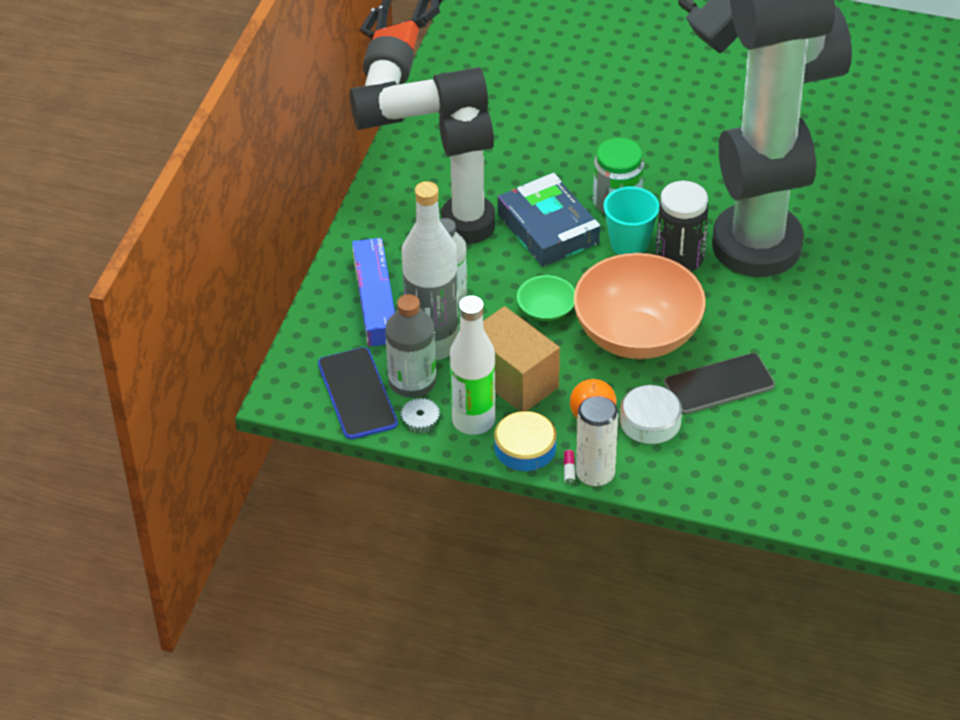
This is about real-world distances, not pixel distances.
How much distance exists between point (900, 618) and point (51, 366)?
158.1 centimetres

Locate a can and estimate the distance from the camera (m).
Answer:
(596, 440), 2.943 m

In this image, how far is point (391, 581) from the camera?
3.694 meters

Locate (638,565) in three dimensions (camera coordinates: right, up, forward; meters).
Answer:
(0.266, -0.345, 3.711)

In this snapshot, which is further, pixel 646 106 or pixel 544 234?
pixel 646 106

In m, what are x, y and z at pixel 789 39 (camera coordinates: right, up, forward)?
(0.418, 0.433, 2.983)

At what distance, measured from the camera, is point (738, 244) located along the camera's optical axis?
328.3 cm

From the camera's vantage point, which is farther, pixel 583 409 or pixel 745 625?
pixel 745 625

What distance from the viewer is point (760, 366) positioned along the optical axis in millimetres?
3153

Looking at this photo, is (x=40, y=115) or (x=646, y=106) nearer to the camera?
(x=646, y=106)

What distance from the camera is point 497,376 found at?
10.189 feet

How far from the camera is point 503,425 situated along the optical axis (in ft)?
10.003

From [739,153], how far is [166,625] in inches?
47.33

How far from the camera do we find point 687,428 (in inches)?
121.56

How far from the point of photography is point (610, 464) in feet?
9.816

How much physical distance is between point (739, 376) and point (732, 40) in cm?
50.2

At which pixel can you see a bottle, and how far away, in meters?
(432, 269), 3.043 meters

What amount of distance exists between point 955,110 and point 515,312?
83.2cm

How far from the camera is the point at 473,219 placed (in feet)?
10.898
